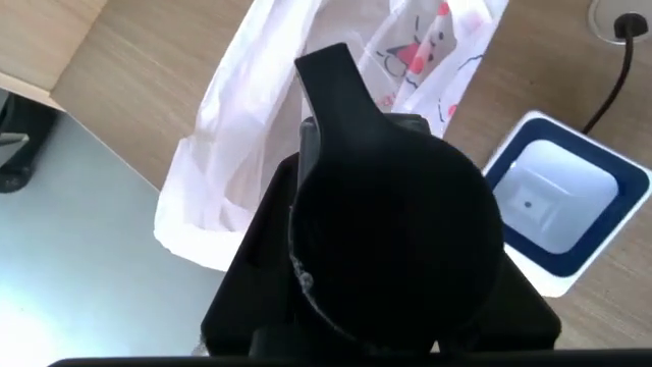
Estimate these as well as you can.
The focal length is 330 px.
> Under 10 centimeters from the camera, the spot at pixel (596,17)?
No.
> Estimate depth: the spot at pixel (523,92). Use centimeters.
Maybe 30.5 centimeters.
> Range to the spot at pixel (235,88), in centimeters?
Close to 30.8 centimeters.
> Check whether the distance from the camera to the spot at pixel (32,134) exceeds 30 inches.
Yes.
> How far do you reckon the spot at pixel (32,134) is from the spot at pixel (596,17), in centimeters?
179.0 centimeters or so.
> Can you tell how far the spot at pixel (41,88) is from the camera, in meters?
Somewhere near 0.471 meters.
